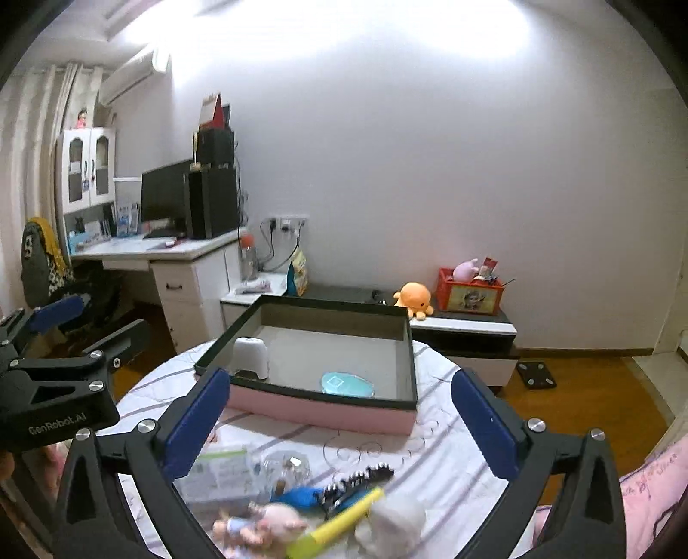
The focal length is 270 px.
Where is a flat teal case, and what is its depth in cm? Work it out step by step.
Pixel: (348, 382)
Endpoints: (320, 381), (373, 388)
Size in pixels = √((373 − 320)² + (388 − 381)²) = 53 px
Real size ≈ 6.5 cm
Depth = focal length × real size ÷ size in pixels = 270 × 6.5 ÷ 53 = 33.1 cm
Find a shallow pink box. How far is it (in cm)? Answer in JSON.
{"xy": [318, 406], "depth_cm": 27.2}
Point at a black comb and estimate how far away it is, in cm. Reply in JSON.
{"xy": [361, 477], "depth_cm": 20.8}
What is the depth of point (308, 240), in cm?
143.1
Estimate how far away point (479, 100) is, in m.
0.957
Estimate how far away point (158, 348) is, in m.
1.499
